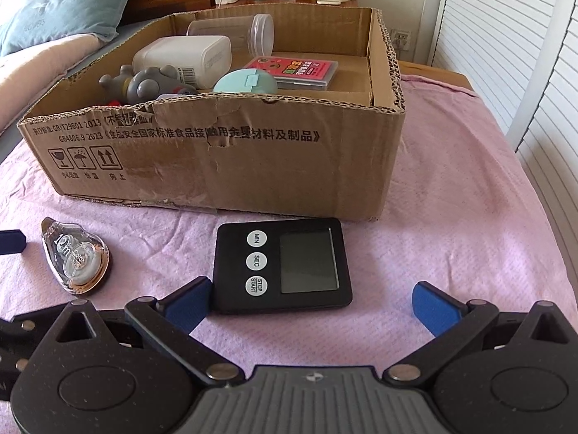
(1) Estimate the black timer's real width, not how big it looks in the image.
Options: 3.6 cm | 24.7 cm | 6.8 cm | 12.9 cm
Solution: 6.8 cm
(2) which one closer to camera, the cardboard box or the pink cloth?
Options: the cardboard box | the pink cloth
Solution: the cardboard box
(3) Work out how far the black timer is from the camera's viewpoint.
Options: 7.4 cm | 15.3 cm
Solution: 15.3 cm
